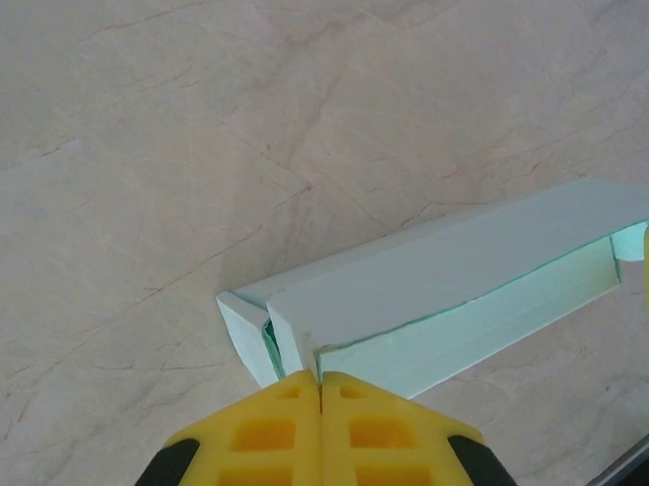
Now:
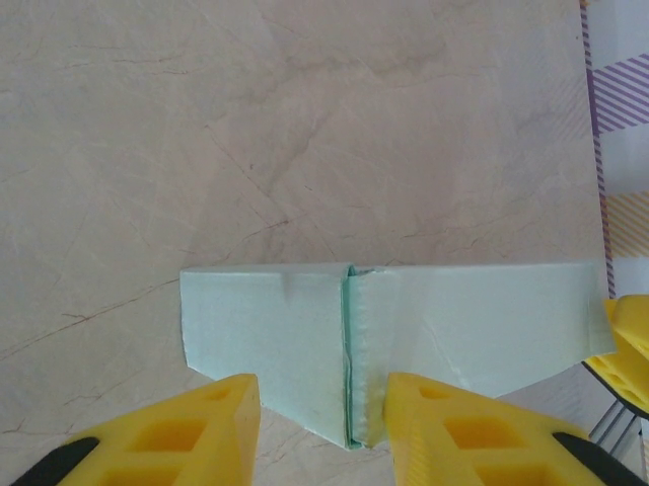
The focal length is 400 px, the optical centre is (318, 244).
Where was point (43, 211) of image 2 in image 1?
[114, 218]
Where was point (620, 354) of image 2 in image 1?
out of view
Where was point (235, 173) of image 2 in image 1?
[255, 156]
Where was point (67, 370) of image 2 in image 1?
[153, 326]
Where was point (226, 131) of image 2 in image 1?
[240, 121]
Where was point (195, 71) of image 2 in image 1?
[204, 78]
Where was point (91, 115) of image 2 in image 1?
[132, 139]
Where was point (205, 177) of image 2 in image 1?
[229, 166]
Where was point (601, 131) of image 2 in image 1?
out of view
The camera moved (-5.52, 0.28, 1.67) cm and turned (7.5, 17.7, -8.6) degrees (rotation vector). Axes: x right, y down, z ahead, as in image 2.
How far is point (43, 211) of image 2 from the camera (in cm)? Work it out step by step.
In image 1: (114, 218)
Lens distortion: small
Corrected for the turn = (114, 218) rotated by (-7.5, -17.7, 8.6) degrees = (-71, 222)
Shift in x = -71 − 43 = -114 px
Pixels from centre = -71 − 318 = -389 px
Depth = (focal length × move right − pixels from centre × move ahead) / shift = (400 × (-5.52) − (-389) × 1.67) / (-114) = (-2208 − (-649.63)) / (-114) = -1558.37 / (-114) = 13.7 cm
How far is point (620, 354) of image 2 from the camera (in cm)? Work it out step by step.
In image 1: out of view, so can't triangulate
Depth ≈ 18.3 cm
